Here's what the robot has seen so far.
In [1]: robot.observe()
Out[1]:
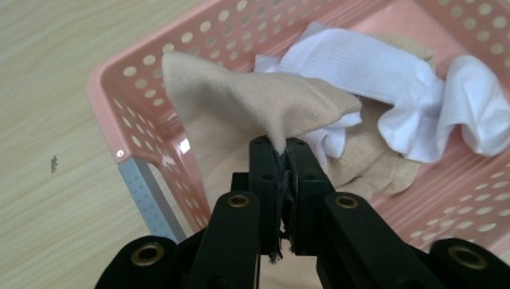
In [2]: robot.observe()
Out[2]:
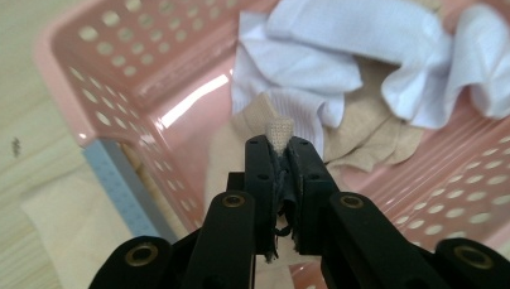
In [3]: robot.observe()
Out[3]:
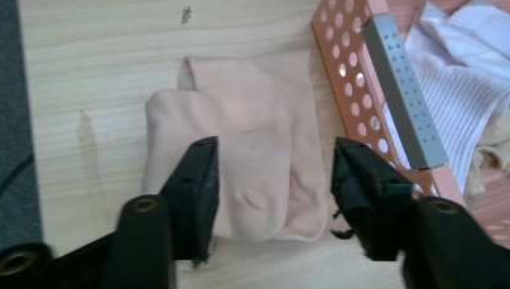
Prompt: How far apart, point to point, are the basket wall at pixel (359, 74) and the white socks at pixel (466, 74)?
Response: Best guess: 90 millimeters.

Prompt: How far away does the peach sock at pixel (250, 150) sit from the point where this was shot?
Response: About 172 millimeters.

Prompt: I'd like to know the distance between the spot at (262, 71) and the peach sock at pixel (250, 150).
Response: Looks like 63 millimeters.

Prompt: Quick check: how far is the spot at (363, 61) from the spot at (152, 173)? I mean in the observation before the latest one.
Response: I'd say 159 millimeters.

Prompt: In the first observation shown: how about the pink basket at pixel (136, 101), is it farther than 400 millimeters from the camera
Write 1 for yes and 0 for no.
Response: 0

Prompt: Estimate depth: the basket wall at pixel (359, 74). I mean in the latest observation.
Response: It's about 181 millimeters away.

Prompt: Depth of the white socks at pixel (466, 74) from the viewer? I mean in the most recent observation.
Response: Close to 201 millimeters.

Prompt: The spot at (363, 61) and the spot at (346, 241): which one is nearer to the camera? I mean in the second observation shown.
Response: The spot at (346, 241) is nearer.

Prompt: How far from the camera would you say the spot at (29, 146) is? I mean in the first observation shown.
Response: I'd say 253 millimeters.

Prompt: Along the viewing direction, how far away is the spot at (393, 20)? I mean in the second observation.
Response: Around 176 millimeters.

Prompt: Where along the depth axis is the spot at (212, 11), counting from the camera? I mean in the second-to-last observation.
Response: About 201 millimeters.

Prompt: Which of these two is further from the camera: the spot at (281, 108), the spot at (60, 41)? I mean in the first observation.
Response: That would be the spot at (60, 41).

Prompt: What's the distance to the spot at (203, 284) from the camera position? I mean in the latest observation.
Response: About 173 millimeters from the camera.

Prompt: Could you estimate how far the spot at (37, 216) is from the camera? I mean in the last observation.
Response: 716 millimeters.

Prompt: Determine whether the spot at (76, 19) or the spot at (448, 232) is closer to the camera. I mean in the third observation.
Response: It's the spot at (448, 232).

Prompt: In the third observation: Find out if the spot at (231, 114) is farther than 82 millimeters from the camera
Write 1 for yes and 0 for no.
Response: 1

